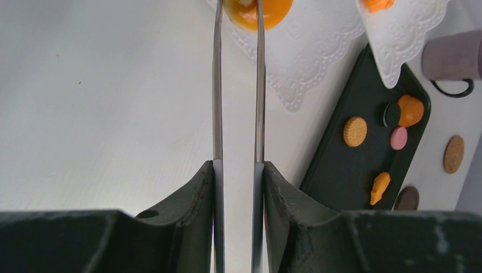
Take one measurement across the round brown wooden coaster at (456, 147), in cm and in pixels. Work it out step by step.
Real span: about 9.8 cm
Edges: (450, 173), (458, 135)
Span in pixels = sqrt((458 - 450)^2 + (173 - 135)^2) = 39 px
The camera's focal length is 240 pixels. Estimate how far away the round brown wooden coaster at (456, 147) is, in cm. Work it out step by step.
Depth = focal length * real span / span in pixels = 240 * 9.8 / 39 = 60.3 cm
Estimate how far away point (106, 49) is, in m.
0.217
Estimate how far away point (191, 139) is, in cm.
27.0
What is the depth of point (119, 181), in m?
0.239
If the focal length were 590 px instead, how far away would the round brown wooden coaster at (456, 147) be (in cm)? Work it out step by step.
Depth = focal length * real span / span in pixels = 590 * 9.8 / 39 = 148.3 cm
